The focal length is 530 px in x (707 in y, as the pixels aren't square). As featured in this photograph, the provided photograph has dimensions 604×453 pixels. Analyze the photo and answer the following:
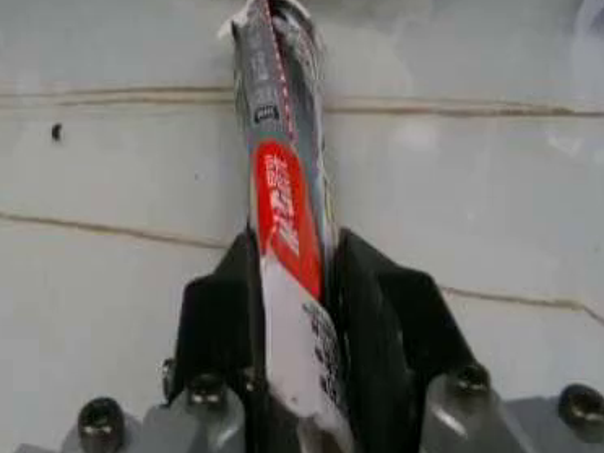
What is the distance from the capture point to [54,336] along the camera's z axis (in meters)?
0.125

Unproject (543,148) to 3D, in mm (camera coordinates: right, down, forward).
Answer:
(77, -19, 181)

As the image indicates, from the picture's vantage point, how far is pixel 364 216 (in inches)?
6.17

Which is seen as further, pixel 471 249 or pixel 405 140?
pixel 405 140

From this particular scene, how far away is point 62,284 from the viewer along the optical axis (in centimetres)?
13.8

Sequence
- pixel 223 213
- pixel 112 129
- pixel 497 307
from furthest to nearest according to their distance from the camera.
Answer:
pixel 112 129 → pixel 223 213 → pixel 497 307

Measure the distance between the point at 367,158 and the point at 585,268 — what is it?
6.9 cm

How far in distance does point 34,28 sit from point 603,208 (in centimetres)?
29.7

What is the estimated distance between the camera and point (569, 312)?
0.419 ft

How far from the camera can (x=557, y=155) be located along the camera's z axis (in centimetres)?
17.8

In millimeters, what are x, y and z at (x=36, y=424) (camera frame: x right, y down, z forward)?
(-58, 32, 107)

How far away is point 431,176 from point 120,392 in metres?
0.107

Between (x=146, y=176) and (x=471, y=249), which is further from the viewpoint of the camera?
(x=146, y=176)

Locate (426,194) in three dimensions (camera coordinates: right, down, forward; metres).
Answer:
(0.037, -0.007, 0.165)

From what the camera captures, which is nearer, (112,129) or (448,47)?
(112,129)

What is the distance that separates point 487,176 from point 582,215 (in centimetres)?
2.7

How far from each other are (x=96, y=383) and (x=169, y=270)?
0.035 metres

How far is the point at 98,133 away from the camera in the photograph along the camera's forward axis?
202 mm

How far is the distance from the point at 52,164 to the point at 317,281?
0.123 m

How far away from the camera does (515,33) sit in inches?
10.01

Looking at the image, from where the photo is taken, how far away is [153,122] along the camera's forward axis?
207mm

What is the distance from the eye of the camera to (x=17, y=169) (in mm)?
185

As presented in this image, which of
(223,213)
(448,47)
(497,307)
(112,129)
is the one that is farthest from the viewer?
(448,47)
